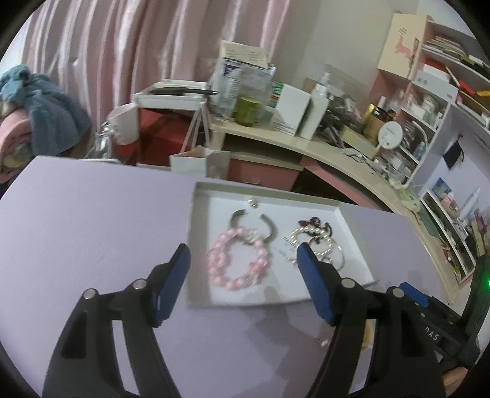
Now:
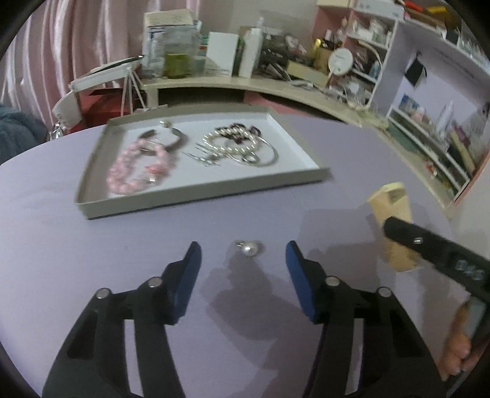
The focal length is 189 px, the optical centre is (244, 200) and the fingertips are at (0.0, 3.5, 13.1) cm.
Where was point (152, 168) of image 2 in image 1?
[255, 266]
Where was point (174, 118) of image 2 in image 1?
[260, 198]
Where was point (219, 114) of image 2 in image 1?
[300, 202]
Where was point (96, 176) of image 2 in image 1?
[193, 258]
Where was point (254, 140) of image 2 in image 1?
[329, 243]
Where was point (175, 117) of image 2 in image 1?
[261, 197]
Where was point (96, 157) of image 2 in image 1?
[191, 234]
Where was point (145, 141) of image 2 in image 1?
[243, 229]
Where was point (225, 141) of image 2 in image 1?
[307, 239]
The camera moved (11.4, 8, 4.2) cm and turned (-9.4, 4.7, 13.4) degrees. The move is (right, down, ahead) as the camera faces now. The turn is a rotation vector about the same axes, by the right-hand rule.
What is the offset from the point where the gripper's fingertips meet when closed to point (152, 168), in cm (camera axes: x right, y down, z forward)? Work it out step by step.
In image 1: (255, 266)
Lens distortion: too large to triangulate
Depth ≈ 19.1 cm
Right of the camera ≈ -10.3 cm
Down from the camera ≈ -3.6 cm
Offset = (right, down, depth) - fingertips = (-10.3, -3.6, 19.1) - (0.0, 3.5, 13.1) = (-10.3, -7.1, 6.0) cm
Would closing now pinch that exact spot? no
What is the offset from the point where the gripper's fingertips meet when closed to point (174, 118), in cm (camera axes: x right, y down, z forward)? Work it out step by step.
In image 1: (260, 198)
Lens distortion: too large to triangulate
Depth ≈ 28.4 cm
Right of the camera ≈ -11.9 cm
Down from the camera ≈ -13.9 cm
Offset = (right, down, depth) - fingertips = (-11.9, -13.9, 28.4) - (0.0, 3.5, 13.1) = (-11.9, -17.4, 15.3) cm
Would closing now pinch that exact spot? no
